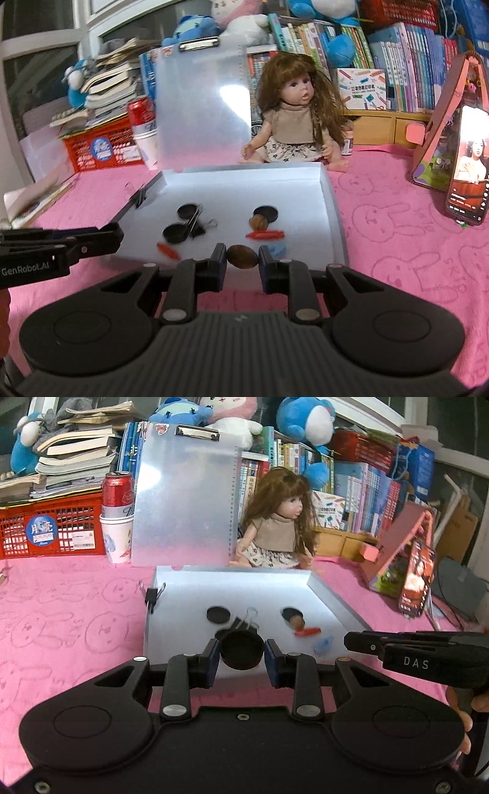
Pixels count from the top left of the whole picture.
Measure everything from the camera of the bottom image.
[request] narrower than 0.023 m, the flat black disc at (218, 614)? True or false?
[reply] false
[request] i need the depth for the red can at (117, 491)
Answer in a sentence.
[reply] The distance between the lens and the red can at (117, 491) is 0.340 m.
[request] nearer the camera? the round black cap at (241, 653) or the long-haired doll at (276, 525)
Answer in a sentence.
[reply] In the comparison between the round black cap at (241, 653) and the long-haired doll at (276, 525), the closer to the camera is the round black cap.
